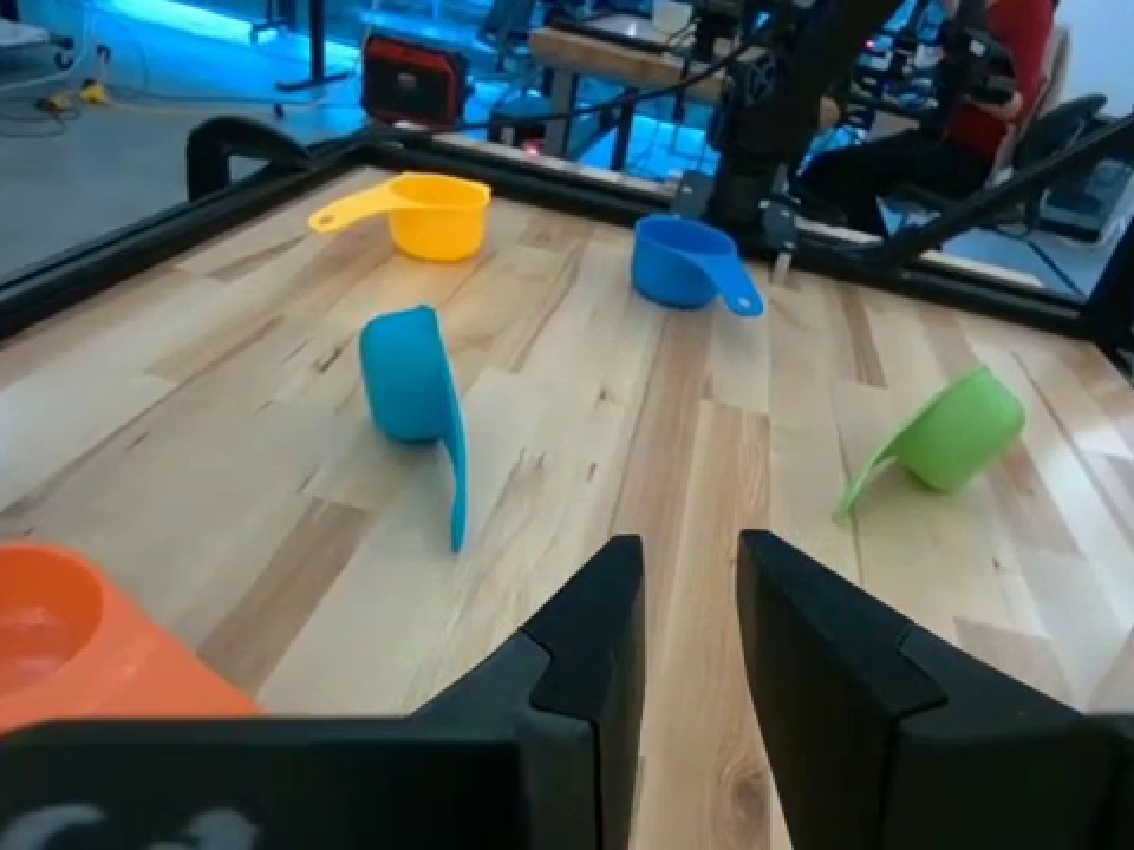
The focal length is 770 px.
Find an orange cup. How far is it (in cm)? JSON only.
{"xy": [5, 641], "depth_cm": 24.0}
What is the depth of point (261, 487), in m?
0.337
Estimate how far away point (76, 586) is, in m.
0.244
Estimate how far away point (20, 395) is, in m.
0.354
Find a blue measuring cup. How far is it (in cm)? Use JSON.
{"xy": [688, 267], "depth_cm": 57.5}
